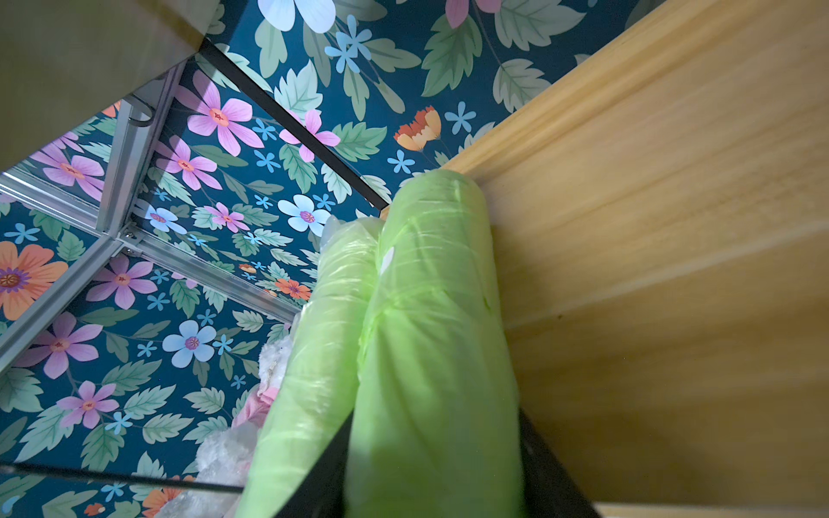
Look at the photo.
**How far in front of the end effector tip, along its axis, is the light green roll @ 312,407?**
0.4 in

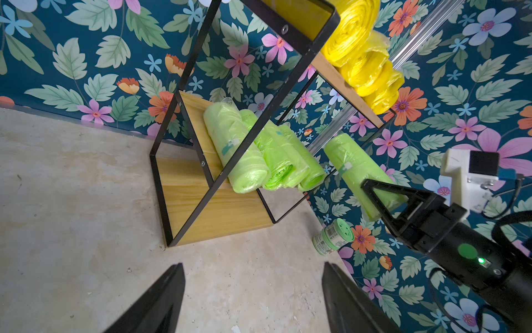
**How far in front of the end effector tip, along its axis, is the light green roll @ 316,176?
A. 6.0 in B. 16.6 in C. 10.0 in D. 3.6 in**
C

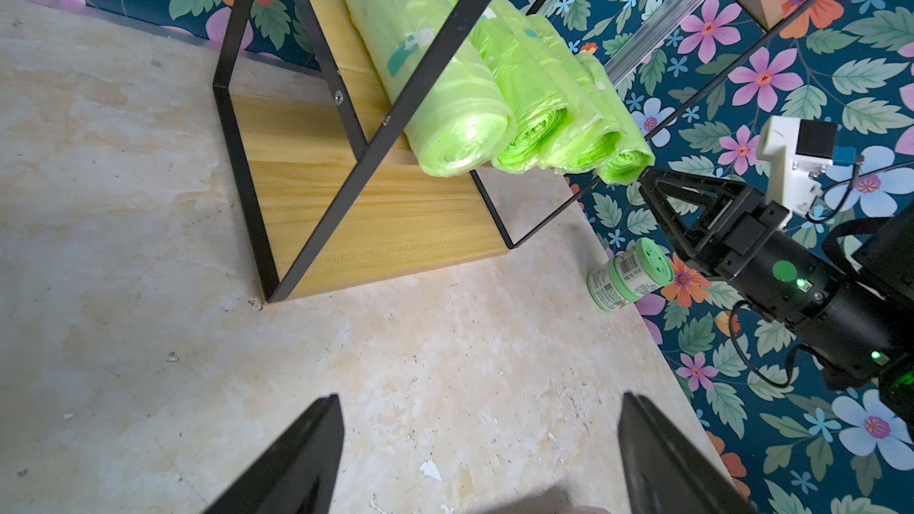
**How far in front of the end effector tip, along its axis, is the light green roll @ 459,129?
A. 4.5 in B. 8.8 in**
A

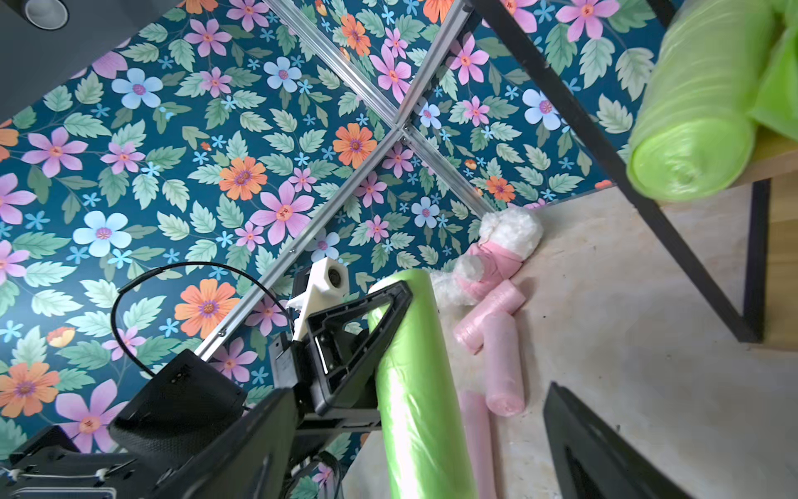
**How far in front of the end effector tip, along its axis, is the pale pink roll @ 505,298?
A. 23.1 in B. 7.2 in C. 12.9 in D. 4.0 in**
C

